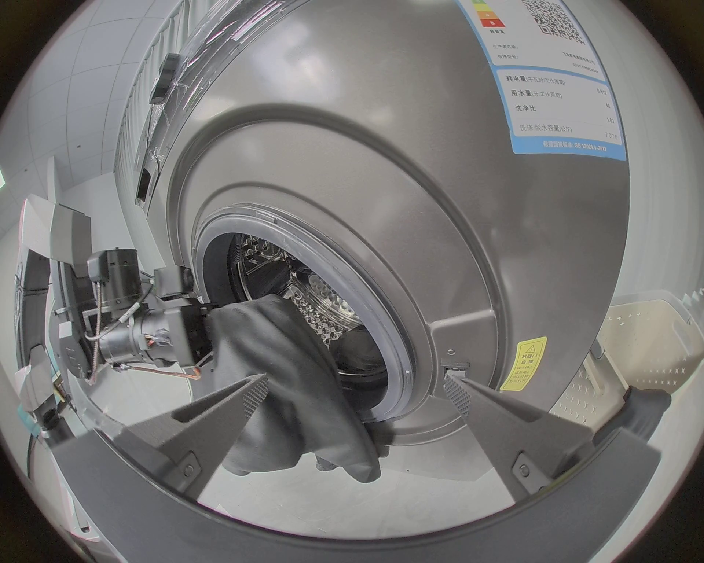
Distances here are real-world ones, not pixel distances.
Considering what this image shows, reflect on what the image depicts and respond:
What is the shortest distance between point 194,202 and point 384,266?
0.704 ft

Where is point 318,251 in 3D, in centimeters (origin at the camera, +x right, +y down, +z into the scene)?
(-2.2, -1.9, 12.0)

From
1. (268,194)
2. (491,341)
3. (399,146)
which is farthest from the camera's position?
(268,194)

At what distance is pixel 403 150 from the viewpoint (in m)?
0.07

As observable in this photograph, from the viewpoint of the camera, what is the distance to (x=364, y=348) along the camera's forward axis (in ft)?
1.17

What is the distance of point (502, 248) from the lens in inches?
2.78

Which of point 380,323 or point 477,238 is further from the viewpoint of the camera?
point 380,323

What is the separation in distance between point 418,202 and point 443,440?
26.1cm

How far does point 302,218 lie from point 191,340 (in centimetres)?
13.4

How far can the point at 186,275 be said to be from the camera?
16.0 centimetres

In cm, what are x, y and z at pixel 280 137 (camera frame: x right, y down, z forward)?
(-4.1, -8.4, 9.0)

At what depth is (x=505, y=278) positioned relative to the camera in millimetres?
76

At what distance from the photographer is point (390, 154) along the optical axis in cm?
7.3

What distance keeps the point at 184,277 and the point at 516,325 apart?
0.899 feet

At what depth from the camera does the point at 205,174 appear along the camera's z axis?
133mm

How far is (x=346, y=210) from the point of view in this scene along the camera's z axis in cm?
10.2

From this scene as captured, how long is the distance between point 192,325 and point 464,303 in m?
0.20

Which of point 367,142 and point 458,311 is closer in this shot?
point 367,142

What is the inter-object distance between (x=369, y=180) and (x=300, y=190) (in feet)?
0.15

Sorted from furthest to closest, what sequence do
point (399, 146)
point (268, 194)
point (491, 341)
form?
1. point (268, 194)
2. point (491, 341)
3. point (399, 146)

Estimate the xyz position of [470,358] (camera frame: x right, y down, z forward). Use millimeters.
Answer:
(81, 52, 112)

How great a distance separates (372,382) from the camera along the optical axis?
0.920 feet

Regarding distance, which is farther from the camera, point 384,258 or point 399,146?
point 384,258
